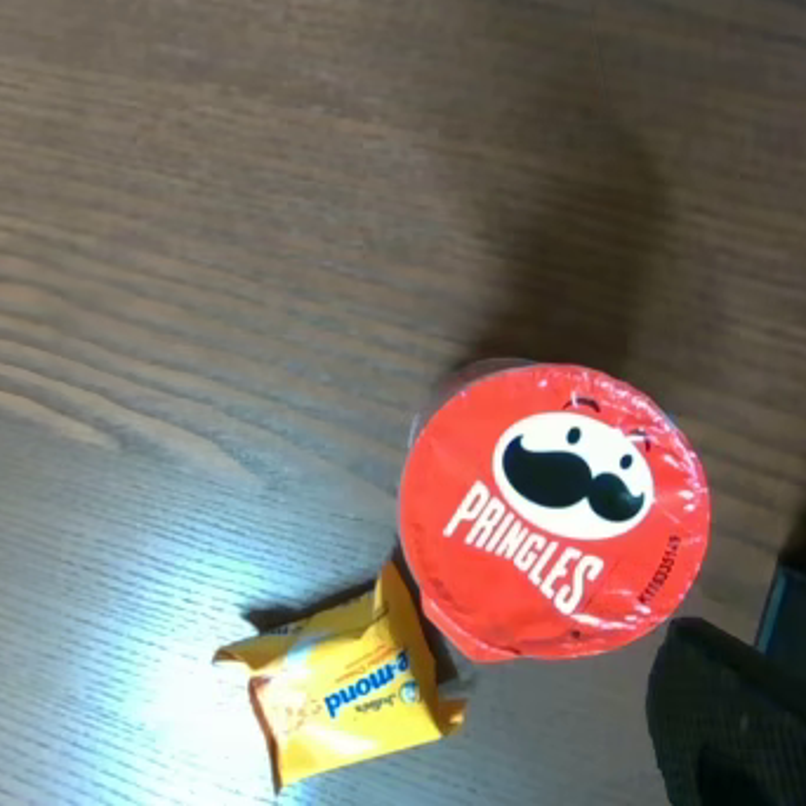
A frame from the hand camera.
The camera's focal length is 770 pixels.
What depth does the camera see the lid at x=552, y=498 at? A rough figure will do. Spell it out. -> Eighteen centimetres
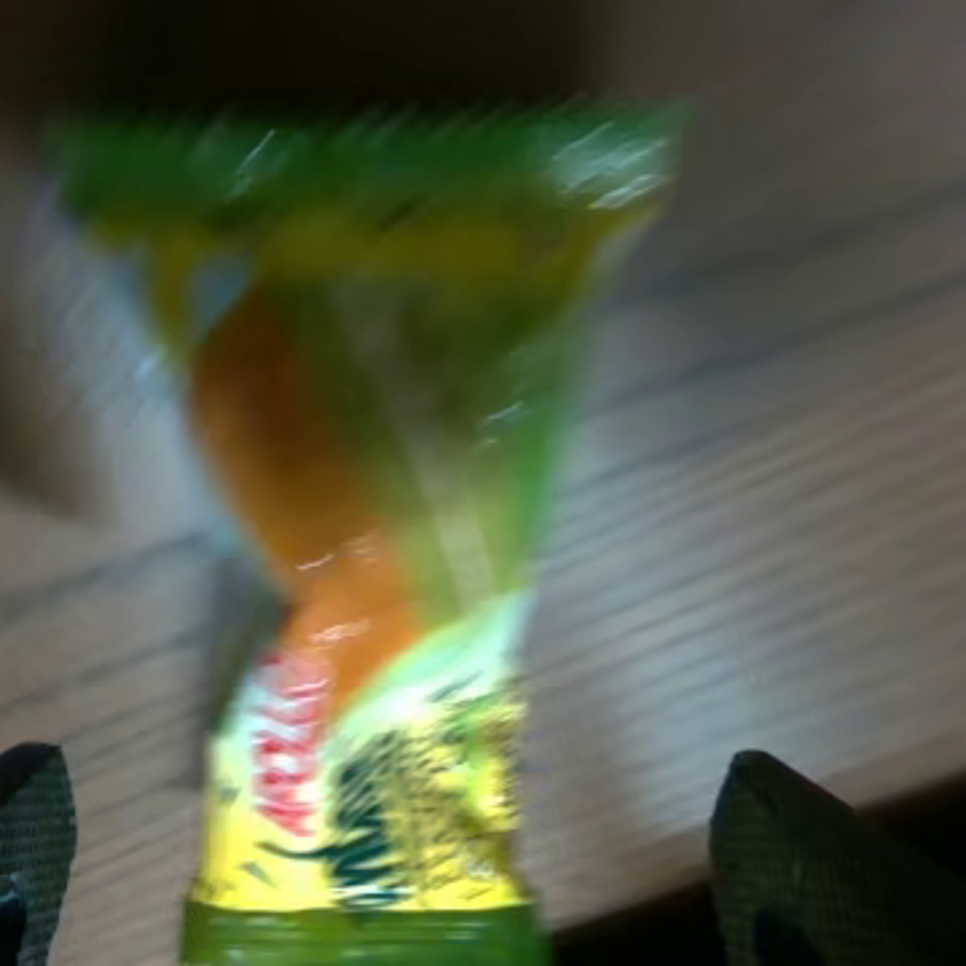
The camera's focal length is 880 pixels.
What depth does the camera see the green-and-orange packet at x=366, y=256 at? A rough figure will do. Spell it out. -> Eight centimetres
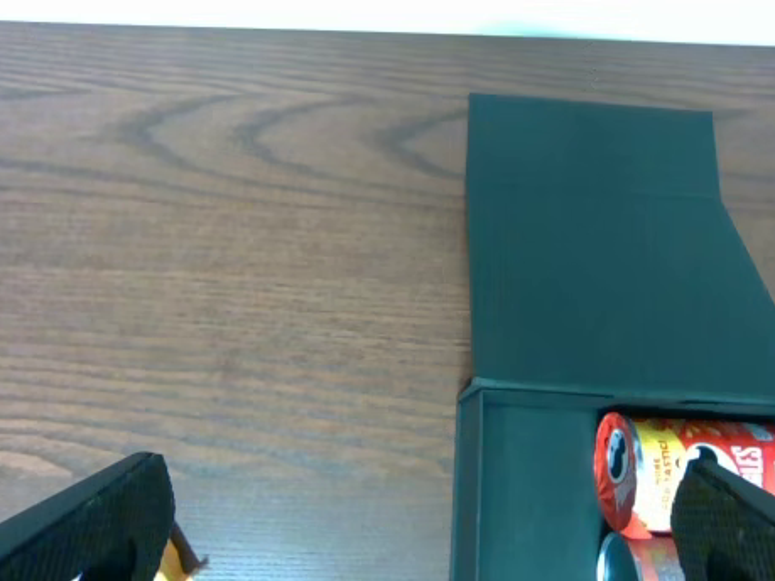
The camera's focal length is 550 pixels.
What depth does the camera see the can at x=645, y=448 at? A rough figure will do. Spell it out. -> Thirty-one centimetres
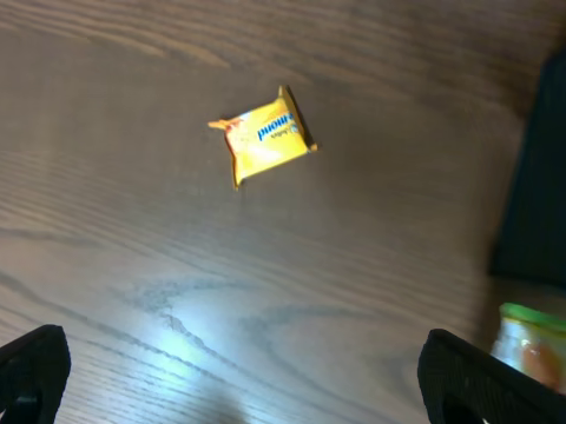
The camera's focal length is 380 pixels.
What depth does the camera see the yellow snack packet at x=265, y=133 at? A rough figure will do. Spell it out. -> Thirty centimetres
